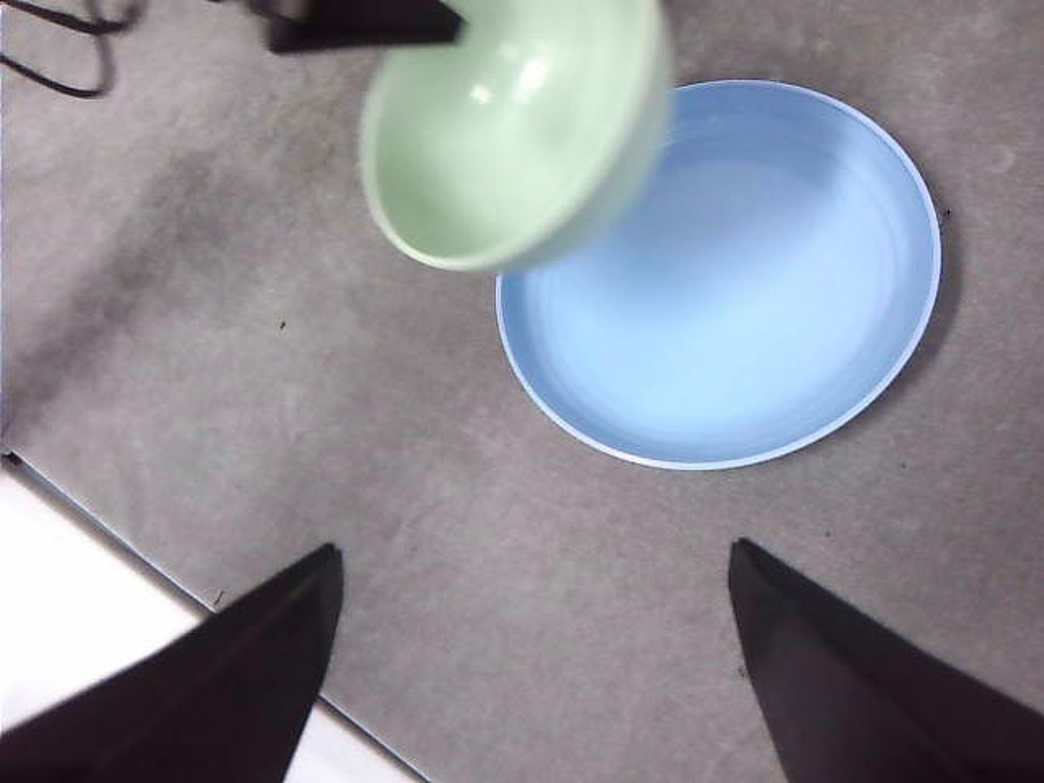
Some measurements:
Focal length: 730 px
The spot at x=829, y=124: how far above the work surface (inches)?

It's 0.8 inches up.

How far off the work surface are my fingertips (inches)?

The tips are 8.4 inches up.

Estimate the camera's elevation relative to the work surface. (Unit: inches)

It's 13.1 inches up.

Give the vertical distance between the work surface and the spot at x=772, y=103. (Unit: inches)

It's 0.8 inches up.

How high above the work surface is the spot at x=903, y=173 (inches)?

It's 1.0 inches up.

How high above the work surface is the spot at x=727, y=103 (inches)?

It's 0.8 inches up.

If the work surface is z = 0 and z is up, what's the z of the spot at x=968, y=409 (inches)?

Its height is 0.0 inches.

